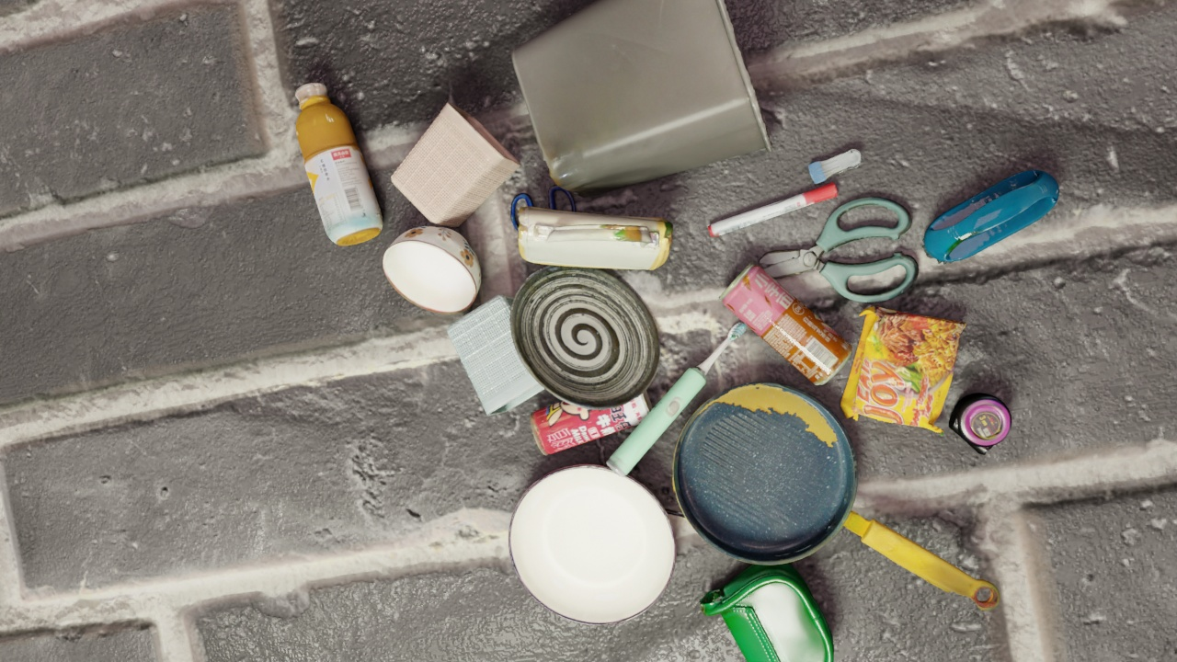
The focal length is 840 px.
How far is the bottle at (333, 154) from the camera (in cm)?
99.8
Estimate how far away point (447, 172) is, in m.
0.92
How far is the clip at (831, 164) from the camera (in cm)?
93.1
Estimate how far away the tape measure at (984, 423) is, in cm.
90.2
